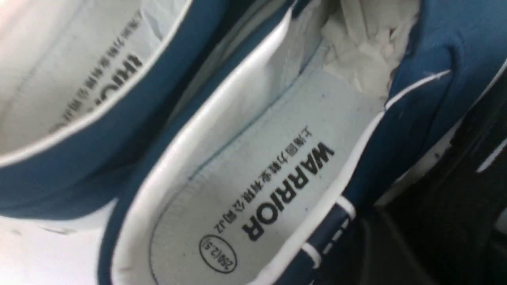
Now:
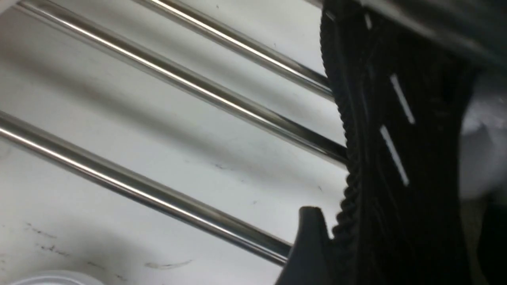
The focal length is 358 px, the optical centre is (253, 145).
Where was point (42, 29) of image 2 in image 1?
out of view
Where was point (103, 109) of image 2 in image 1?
out of view
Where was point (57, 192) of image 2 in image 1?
out of view
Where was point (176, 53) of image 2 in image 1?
out of view
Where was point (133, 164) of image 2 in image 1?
out of view
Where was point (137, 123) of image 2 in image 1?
out of view
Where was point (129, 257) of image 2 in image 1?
out of view
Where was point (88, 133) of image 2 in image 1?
out of view
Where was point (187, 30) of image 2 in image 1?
out of view
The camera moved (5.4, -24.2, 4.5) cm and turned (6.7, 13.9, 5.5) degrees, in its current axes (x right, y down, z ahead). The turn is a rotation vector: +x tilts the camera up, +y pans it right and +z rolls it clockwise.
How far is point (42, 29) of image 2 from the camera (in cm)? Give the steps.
In image 1: out of view, so can't triangulate
Estimated depth ≈ 23.7 cm
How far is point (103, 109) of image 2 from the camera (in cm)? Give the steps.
In image 1: out of view, so can't triangulate
Estimated depth ≈ 22.9 cm
